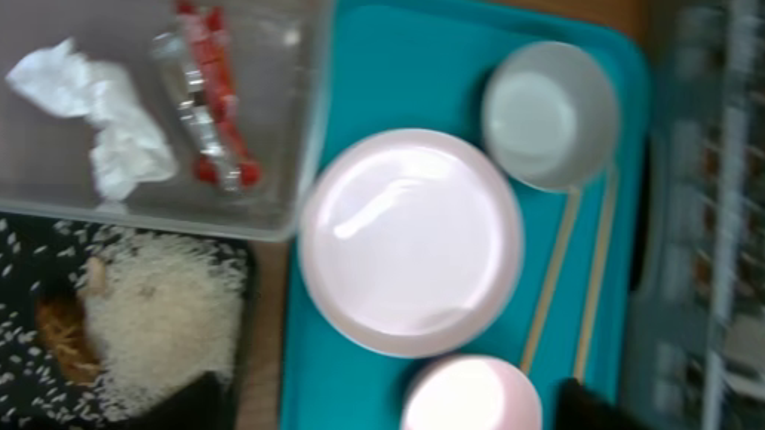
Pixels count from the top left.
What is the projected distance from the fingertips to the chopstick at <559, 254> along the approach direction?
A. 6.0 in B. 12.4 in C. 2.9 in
B. 12.4 in
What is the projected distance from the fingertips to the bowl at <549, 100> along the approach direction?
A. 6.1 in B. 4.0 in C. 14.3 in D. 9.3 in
C. 14.3 in
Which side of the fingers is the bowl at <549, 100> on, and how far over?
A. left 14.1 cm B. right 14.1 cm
B. right 14.1 cm
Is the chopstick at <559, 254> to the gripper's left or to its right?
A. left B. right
B. right
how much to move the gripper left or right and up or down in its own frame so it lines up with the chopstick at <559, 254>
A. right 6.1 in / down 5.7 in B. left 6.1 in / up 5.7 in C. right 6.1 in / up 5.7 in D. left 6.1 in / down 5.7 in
A. right 6.1 in / down 5.7 in
